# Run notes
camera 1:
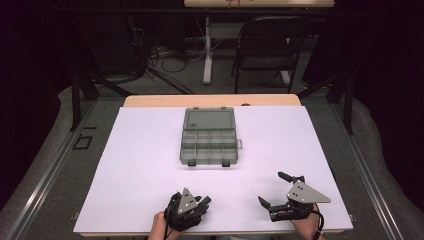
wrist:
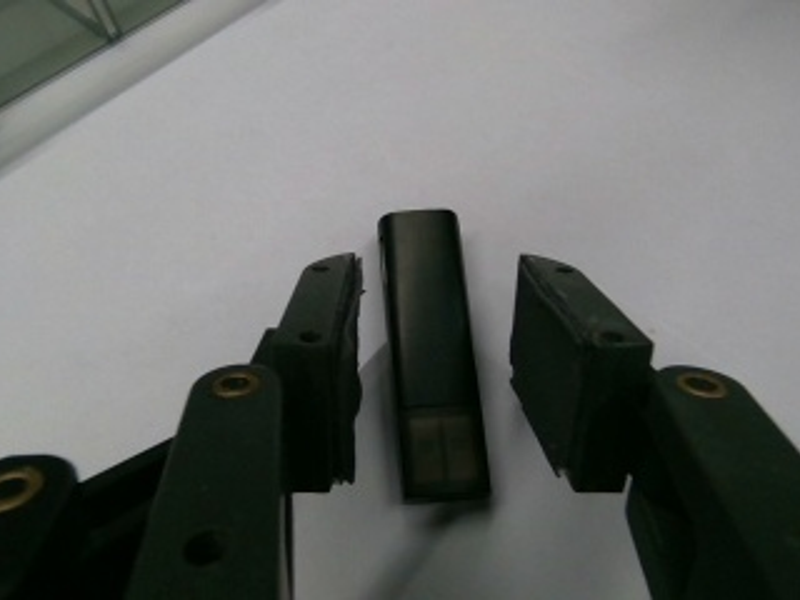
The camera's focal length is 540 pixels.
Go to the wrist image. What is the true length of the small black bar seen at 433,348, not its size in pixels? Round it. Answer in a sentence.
The overall length of the small black bar seen at 433,348 works out to 0.06 m.
